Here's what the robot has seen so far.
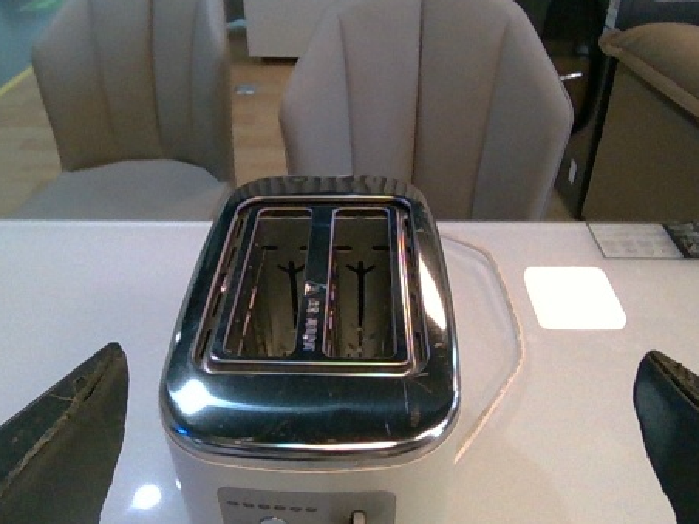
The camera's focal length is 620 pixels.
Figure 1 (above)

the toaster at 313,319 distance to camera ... 0.34 m.
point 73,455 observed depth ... 0.08 m.
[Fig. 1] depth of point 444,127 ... 1.13 m.
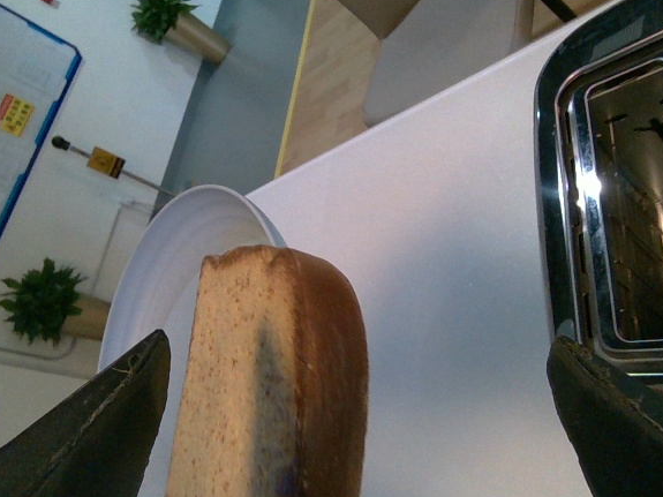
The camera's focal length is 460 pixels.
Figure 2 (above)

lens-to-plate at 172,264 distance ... 0.29 m.
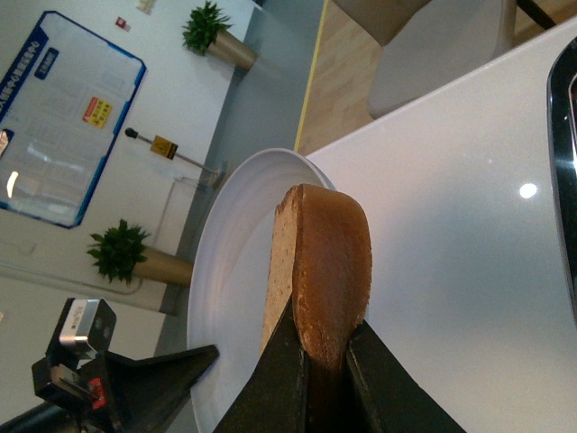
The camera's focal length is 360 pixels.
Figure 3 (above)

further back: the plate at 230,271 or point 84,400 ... The plate at 230,271.
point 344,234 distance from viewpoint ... 0.09 m.
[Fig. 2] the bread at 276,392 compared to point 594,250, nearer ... The bread at 276,392.
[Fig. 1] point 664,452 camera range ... 0.10 m.
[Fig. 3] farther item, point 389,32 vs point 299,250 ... Point 389,32.
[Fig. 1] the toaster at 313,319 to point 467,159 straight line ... 0.87 m.
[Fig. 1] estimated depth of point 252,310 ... 0.39 m.
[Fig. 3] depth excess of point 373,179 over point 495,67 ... 0.13 m.
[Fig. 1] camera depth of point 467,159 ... 1.15 m.
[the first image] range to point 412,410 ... 0.29 m.
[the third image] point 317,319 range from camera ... 0.08 m.
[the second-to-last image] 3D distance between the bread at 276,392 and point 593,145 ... 0.23 m.
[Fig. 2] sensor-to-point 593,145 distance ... 0.25 m.
